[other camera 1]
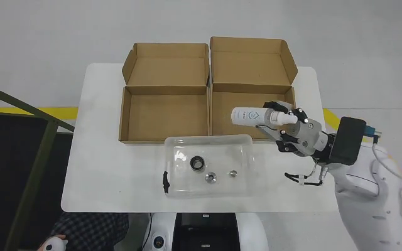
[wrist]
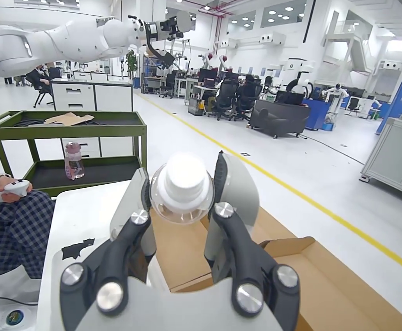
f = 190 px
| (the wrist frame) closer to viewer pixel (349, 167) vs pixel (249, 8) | pixel (349, 167) |
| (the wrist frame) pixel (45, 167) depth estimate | 3.5 ft |
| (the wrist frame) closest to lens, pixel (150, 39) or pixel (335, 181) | pixel (150, 39) |
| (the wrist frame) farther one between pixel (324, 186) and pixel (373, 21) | pixel (373, 21) |
